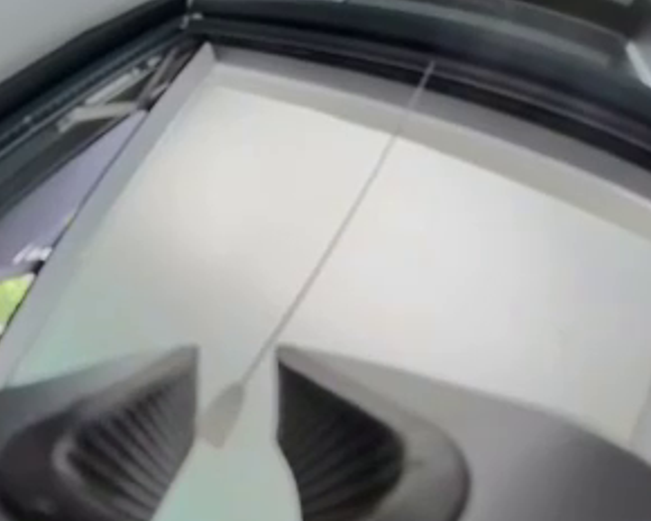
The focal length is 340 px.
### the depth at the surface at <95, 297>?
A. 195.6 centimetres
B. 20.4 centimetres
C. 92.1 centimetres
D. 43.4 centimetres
D

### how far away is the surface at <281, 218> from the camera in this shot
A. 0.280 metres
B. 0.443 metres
B

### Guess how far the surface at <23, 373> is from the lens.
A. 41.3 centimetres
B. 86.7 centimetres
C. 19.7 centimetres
A

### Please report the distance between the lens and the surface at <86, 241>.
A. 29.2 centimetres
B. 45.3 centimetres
B

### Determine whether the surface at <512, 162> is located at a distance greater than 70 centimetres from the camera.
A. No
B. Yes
A

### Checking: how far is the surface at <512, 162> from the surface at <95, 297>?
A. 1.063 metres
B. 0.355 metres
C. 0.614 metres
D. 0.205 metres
C

